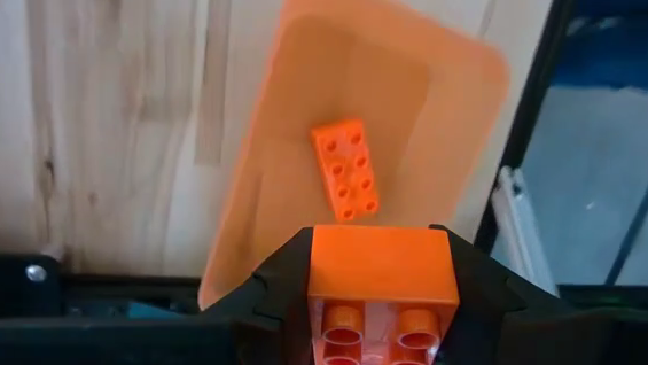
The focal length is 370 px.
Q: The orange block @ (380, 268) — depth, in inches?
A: 3.1
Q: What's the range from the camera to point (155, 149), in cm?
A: 23.8
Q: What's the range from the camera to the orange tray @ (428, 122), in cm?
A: 27.2
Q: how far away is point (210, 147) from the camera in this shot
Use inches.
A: 9.7
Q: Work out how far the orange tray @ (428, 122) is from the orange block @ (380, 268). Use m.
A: 0.212
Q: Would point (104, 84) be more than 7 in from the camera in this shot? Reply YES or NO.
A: YES.
